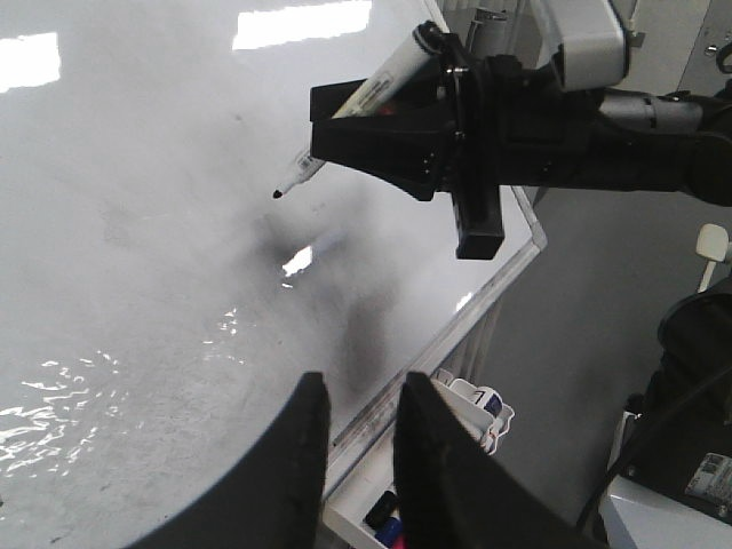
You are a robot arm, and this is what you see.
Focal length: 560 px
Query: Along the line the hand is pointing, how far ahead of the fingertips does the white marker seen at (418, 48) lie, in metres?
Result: 0.183
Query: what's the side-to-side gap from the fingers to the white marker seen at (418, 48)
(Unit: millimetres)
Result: right 27
